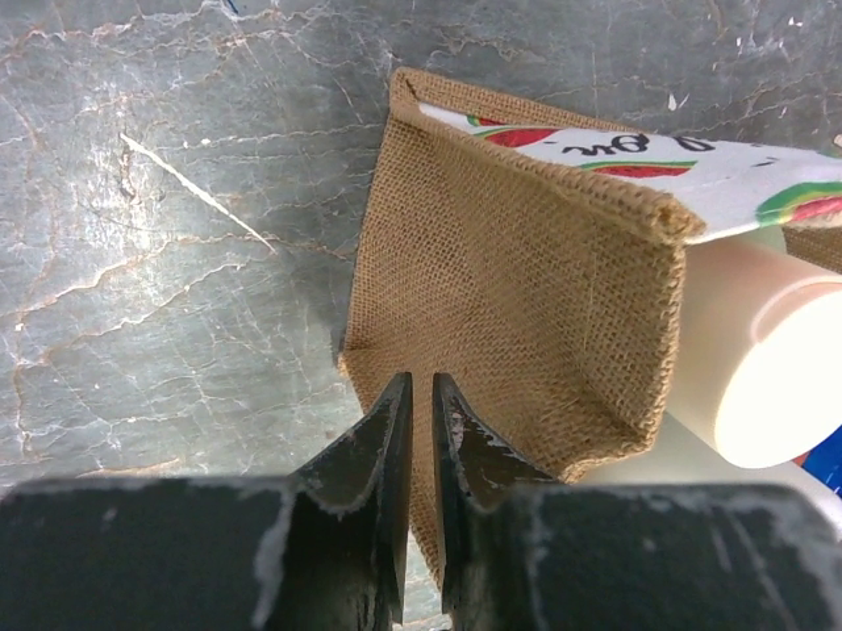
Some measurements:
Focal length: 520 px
[INFO] the canvas bag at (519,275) lateral side relative to the gripper: Right
[INFO] the canvas bag depth along approach from fingertips: 2.4 cm
